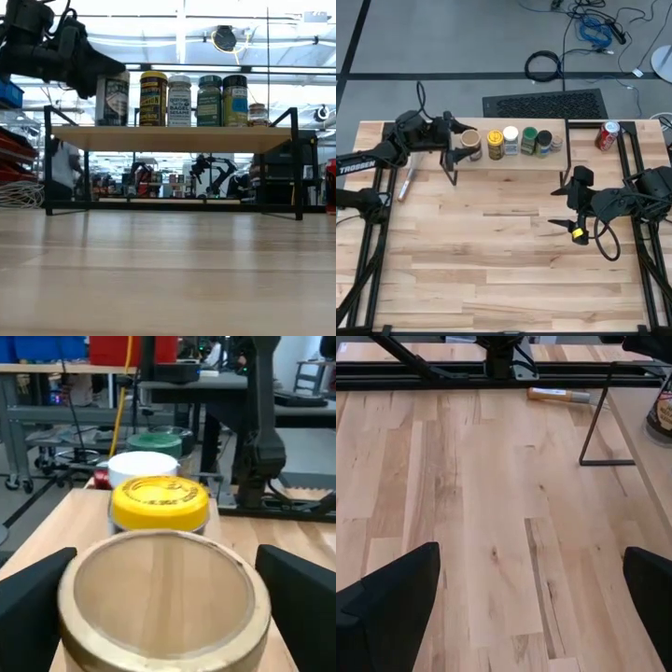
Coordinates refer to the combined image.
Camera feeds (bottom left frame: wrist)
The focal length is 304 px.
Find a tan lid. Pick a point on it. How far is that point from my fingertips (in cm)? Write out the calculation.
Where the fingertips would meet: at (171, 560), depth ~ 11.0 cm
Tan lid: at (160, 583), depth ~ 9.0 cm
Ahead = object depth - fingertip depth = 9.0 - 11.0 = -2.0 cm
Right of the fingertips ~ -0.5 cm
Down from the fingertips ~ 0.4 cm
Total distance = sqrt(ahead**2 + right**2 + down**2) = sqrt((-2.0)**2 + (-0.5)**2 + 0.4**2) = 2.1 cm
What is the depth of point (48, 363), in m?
2.048
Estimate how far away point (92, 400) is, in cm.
254.4
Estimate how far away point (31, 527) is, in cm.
210.4
